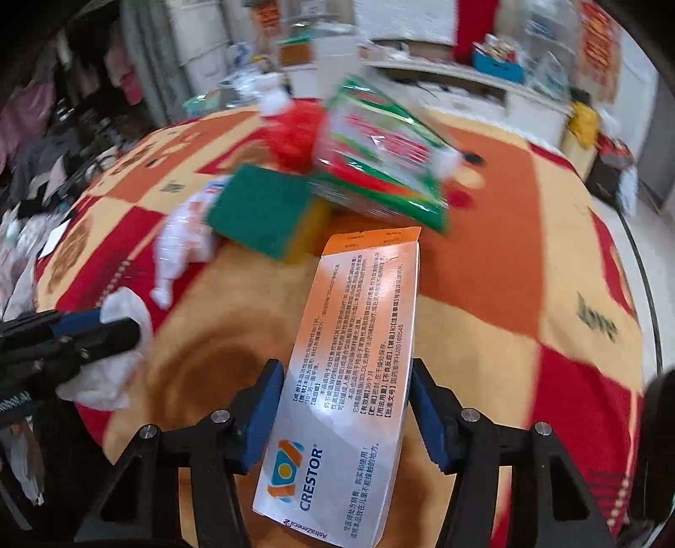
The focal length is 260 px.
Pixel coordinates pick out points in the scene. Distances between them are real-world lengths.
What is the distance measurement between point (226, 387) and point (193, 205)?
0.527ft

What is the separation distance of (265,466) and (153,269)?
0.220 metres

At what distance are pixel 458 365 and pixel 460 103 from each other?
1.722m

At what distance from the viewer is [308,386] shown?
0.102 meters

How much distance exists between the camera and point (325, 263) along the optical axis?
0.456 ft

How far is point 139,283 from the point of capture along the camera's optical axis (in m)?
0.203

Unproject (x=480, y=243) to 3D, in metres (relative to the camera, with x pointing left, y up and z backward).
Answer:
(-0.110, 0.043, -0.180)

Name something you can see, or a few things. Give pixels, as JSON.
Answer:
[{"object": "tissue", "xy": [102, 380]}]

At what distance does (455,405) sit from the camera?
3.19 inches

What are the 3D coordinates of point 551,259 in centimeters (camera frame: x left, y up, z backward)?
(-18.1, 3.4, -16.7)

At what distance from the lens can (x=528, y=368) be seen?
12.7cm

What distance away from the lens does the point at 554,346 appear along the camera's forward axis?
0.428 ft

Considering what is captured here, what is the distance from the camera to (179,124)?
56.3cm

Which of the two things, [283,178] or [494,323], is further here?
[283,178]

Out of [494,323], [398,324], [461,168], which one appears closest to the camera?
[398,324]

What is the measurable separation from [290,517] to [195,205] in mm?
234

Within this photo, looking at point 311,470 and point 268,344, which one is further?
point 268,344

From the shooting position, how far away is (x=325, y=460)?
8.2cm
